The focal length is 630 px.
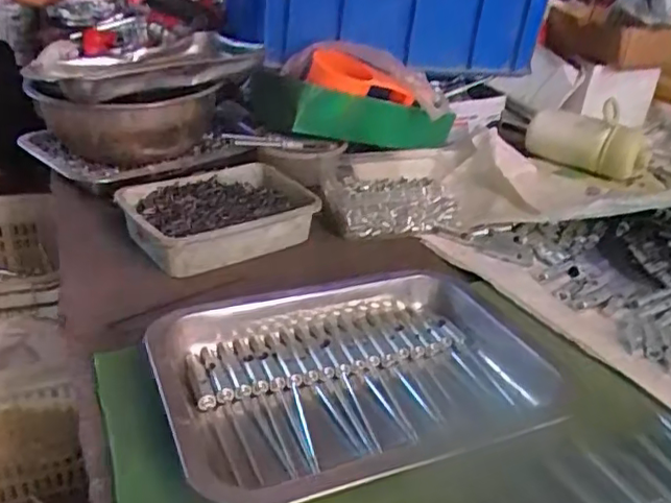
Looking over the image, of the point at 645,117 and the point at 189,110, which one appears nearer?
the point at 189,110

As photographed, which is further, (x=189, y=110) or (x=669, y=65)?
(x=669, y=65)

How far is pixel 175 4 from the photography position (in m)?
1.130

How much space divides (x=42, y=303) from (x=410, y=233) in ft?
2.394

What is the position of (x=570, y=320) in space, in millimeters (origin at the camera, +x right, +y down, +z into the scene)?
(203, 60, 556)

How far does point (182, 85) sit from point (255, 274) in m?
0.234

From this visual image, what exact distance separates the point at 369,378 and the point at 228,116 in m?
0.519

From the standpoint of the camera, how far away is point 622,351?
20.61 inches

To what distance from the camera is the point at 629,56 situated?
38.98 inches

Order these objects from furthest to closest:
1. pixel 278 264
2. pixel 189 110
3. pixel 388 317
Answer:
pixel 189 110
pixel 278 264
pixel 388 317

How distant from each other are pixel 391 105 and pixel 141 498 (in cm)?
53.4

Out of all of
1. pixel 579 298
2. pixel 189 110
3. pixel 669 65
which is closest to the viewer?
pixel 579 298

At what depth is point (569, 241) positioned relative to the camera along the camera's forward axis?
667 mm

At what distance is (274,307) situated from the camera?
0.486 meters

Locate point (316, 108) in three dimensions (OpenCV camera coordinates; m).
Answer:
(-0.022, -0.169, 0.742)

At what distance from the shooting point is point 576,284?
0.594 meters

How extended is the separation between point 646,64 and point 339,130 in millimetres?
564

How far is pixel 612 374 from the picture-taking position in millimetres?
487

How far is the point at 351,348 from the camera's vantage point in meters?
0.471

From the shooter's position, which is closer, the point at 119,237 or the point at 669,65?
the point at 119,237

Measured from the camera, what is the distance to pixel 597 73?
3.296 feet

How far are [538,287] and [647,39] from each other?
60.1 centimetres

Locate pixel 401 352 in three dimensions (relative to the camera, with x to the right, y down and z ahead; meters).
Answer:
(0.049, 0.076, 0.478)
